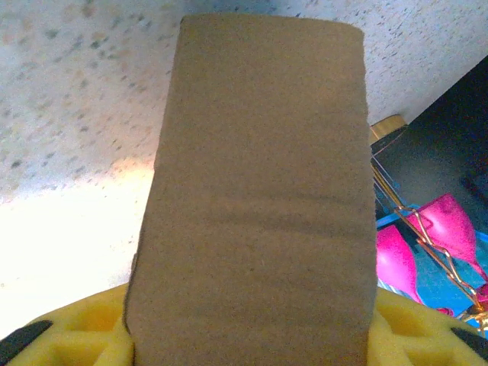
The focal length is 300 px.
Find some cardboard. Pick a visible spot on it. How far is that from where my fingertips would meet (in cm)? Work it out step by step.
Where the fingertips would meet: at (248, 291), depth ≈ 9.3 cm
Cardboard: at (255, 274), depth ≈ 6.1 cm
Forward = object depth − fingertip depth = 6.1 − 9.3 = -3.2 cm
Right of the fingertips ≈ 0.1 cm
Down from the fingertips ≈ -1.5 cm
Distance = √(forward² + right² + down²) = √((-3.2)² + 0.1² + (-1.5)²) = 3.5 cm
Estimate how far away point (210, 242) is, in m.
0.062
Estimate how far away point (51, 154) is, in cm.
12.1
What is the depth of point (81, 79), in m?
0.098
